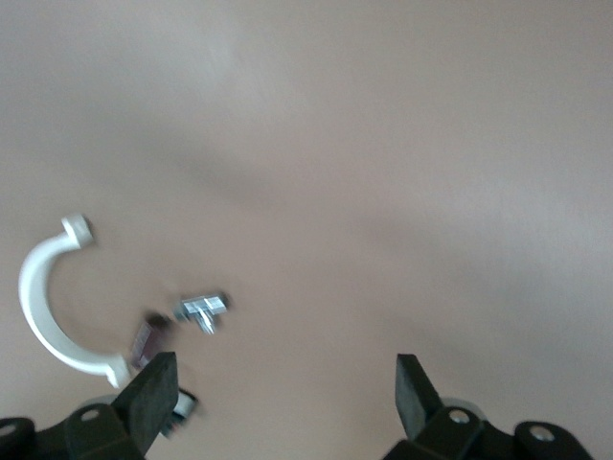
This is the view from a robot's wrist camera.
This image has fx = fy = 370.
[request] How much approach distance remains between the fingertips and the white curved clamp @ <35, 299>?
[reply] 26 centimetres
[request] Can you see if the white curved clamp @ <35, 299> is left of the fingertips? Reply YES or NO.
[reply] YES
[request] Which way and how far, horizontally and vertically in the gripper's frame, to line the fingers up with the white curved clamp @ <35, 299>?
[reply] 31 centimetres to the left, then 4 centimetres down
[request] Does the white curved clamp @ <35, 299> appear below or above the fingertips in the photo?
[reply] above
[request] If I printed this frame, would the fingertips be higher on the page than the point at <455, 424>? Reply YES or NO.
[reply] YES
